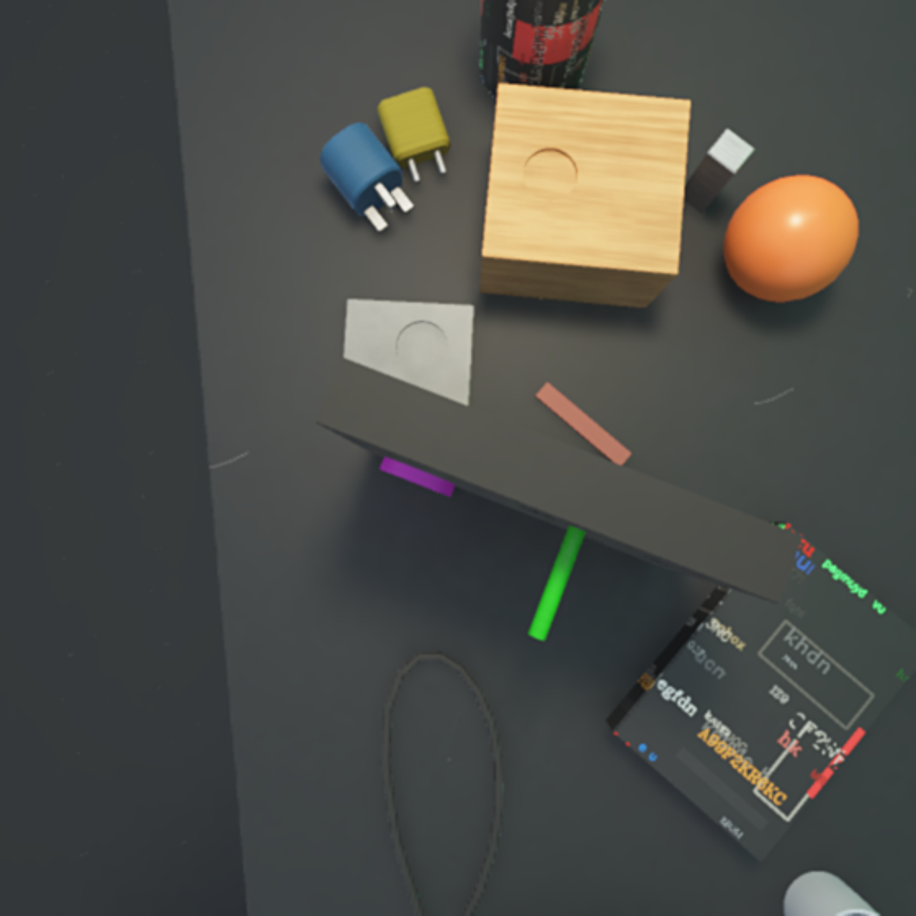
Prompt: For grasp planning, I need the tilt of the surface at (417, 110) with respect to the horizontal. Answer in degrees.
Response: 0

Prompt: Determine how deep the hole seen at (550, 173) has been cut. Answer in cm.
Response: 0.3

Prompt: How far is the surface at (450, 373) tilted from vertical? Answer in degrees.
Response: 90

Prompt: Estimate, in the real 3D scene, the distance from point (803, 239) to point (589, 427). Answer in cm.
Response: 16.4

